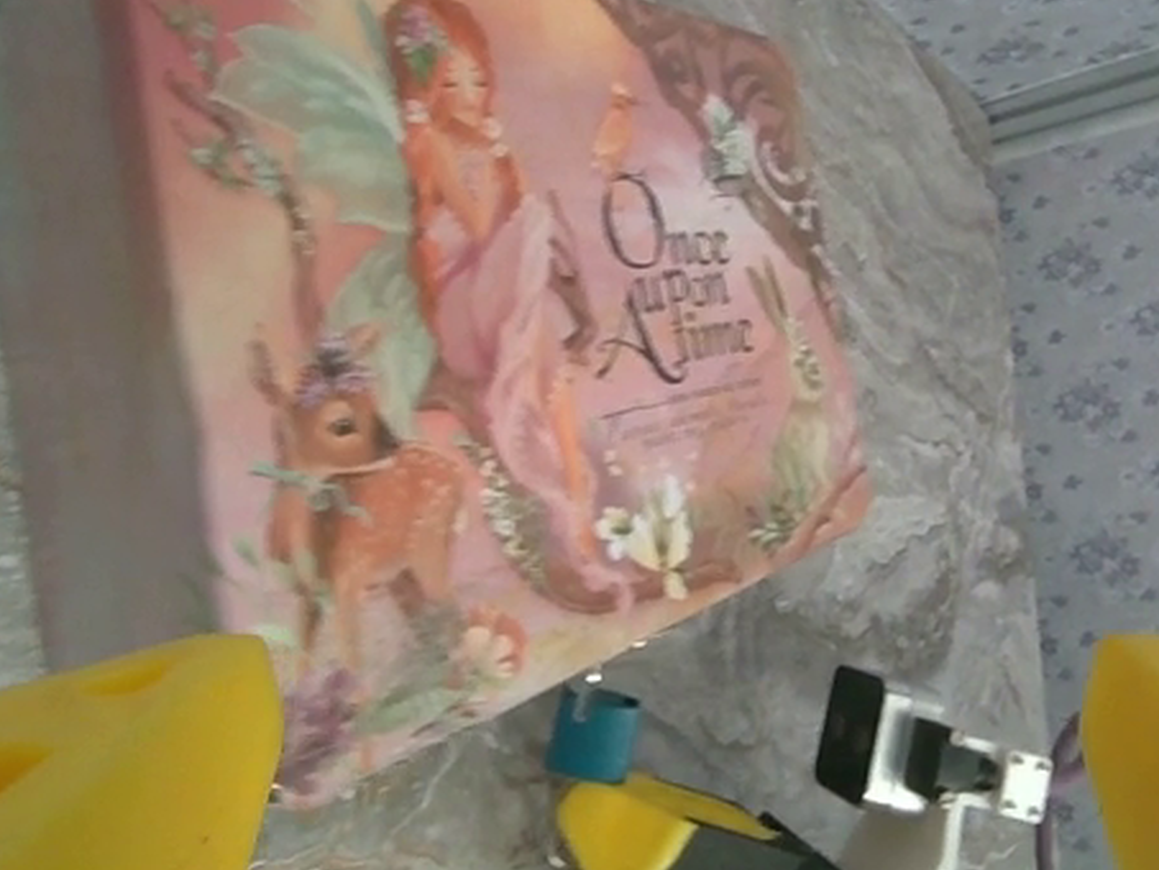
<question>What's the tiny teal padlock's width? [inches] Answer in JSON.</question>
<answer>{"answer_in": 1.0}</answer>
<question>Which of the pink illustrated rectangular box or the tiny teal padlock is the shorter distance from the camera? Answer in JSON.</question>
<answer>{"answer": "pink illustrated rectangular box"}</answer>
